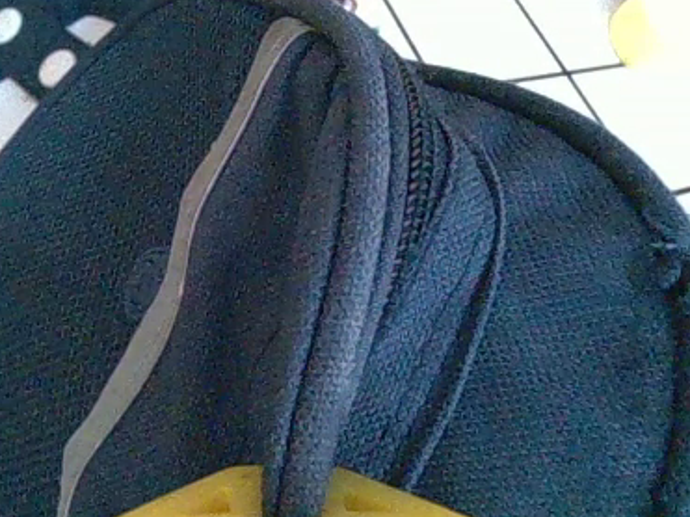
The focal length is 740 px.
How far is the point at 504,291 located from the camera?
0.398 ft

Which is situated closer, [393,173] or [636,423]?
[393,173]

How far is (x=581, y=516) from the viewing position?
11.0cm

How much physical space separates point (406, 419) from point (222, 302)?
0.112 ft

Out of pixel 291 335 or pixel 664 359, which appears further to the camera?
pixel 664 359

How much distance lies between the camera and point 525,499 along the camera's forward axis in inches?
4.31

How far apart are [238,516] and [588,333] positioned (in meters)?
0.069

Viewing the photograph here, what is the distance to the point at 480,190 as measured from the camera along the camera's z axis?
0.116 metres

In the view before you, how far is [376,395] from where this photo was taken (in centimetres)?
10.1

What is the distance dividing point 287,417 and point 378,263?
2.2cm

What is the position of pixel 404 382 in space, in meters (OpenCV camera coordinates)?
(0.008, 0.017, 0.106)

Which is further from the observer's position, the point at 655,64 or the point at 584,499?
the point at 655,64

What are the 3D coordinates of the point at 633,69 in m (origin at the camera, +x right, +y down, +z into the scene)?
(0.192, -0.127, 0.515)

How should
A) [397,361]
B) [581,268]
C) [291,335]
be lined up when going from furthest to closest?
[581,268]
[397,361]
[291,335]

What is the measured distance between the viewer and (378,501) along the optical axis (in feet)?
0.269

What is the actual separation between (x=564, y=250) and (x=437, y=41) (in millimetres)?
376

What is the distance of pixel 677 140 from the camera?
1.621ft

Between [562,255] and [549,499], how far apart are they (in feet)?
0.128

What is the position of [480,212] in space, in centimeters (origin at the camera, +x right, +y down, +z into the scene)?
(2.0, -0.7, 11.5)

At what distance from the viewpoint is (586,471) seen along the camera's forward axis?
0.113m

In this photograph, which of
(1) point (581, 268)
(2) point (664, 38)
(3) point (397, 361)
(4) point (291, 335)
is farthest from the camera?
(2) point (664, 38)

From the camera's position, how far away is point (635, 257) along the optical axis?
128mm
